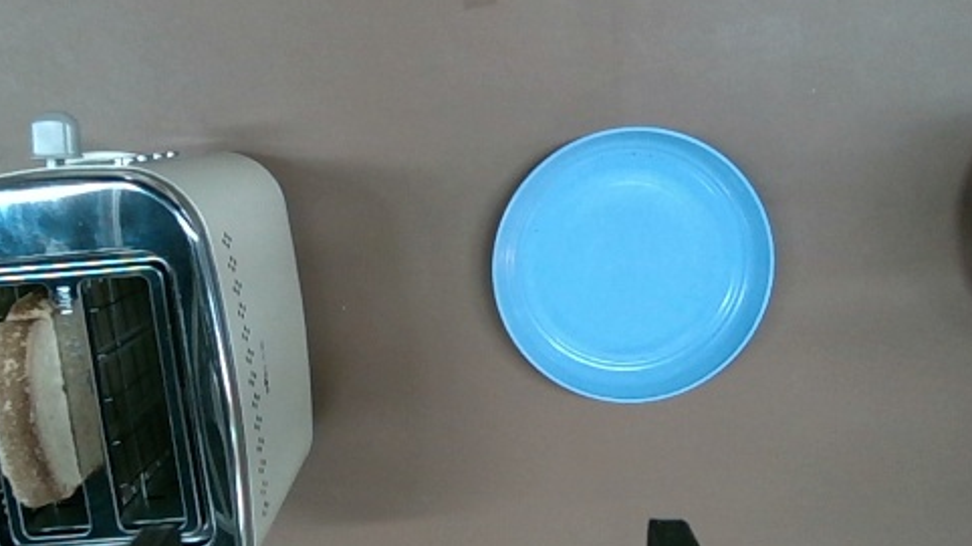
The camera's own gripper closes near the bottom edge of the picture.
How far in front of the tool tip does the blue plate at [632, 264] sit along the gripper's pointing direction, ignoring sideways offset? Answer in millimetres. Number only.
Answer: 406
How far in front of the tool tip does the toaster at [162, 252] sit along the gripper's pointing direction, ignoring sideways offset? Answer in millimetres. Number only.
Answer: 229
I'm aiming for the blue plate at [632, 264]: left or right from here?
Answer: right
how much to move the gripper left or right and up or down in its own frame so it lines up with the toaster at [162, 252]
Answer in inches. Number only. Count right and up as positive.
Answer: [-5.7, 1.5]
